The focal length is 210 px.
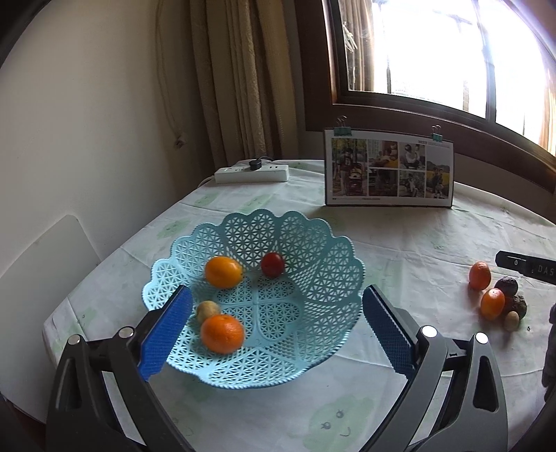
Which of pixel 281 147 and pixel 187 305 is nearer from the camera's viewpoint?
pixel 187 305

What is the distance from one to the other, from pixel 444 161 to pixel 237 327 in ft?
1.54

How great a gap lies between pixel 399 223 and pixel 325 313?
23.0cm

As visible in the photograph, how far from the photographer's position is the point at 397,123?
622mm

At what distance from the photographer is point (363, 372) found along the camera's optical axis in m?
0.15

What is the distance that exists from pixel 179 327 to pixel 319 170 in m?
0.51

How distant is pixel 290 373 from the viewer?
121mm

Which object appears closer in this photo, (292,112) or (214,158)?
(292,112)

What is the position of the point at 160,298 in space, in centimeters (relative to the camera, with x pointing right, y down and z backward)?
(-12.0, 7.3, -19.0)

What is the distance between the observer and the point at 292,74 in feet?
2.14

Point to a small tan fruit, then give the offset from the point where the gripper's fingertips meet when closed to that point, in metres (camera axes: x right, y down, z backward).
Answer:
(207, 309), offset (-0.067, 0.046, -0.063)

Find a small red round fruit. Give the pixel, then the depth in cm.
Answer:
(273,264), 24.7 cm

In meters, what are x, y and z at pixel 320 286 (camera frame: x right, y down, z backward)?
(0.048, 0.063, -0.221)

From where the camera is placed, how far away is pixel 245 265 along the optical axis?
27.1 cm

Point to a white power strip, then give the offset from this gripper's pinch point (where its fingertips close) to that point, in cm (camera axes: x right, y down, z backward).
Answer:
[252,174], offset (-5.7, -16.4, -37.3)

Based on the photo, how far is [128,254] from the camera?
0.31 m

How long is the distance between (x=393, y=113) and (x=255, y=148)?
0.54m

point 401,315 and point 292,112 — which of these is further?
point 292,112

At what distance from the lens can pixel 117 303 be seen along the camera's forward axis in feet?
0.74

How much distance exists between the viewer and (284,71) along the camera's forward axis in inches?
24.28

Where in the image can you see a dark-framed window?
(434, 52)
